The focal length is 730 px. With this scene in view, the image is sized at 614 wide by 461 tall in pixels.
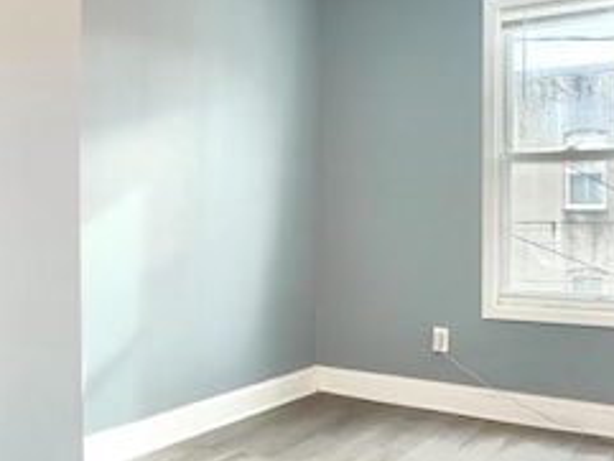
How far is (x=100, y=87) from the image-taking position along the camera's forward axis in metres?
3.05

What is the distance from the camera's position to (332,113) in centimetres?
457

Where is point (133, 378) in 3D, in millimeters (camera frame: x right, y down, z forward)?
(-791, 663, 3243)

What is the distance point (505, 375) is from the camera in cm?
406

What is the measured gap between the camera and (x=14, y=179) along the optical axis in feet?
7.27

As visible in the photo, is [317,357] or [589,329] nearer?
[589,329]

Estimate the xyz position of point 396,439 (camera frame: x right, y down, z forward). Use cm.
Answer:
(42, 102, 365)

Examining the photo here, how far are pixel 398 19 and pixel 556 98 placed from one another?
1.01 metres

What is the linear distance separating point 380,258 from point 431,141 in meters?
0.75

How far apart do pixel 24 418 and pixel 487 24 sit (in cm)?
316

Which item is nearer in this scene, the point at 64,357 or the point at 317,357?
the point at 64,357

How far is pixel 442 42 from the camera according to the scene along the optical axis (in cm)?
423

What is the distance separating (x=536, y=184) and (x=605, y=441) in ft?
4.37

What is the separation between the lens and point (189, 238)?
11.8 feet

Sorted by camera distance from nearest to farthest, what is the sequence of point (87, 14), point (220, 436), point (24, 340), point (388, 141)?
point (24, 340)
point (87, 14)
point (220, 436)
point (388, 141)

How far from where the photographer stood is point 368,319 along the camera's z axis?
4.45 m

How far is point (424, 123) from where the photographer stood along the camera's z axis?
14.0ft

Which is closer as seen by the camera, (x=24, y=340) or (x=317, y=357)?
(x=24, y=340)

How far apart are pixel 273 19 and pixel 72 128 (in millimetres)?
2070

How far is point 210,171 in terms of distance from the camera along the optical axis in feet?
12.2

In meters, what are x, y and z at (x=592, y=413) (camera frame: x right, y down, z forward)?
(1.41, 0.91, 3.85)

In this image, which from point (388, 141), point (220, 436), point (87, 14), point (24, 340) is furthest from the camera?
point (388, 141)

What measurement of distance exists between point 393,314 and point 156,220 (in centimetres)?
165
